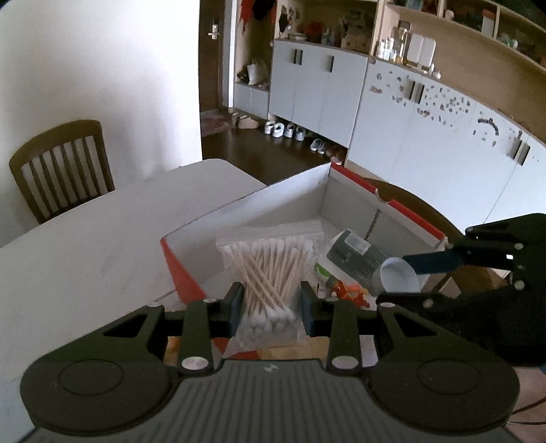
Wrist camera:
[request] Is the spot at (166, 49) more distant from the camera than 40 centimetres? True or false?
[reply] True.
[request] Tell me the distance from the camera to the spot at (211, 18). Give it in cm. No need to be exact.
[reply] 209
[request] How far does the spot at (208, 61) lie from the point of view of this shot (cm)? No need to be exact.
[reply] 245
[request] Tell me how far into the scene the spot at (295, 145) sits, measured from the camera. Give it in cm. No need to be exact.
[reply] 240
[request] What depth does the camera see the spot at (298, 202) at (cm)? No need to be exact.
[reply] 39
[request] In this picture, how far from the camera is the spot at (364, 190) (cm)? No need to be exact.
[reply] 36
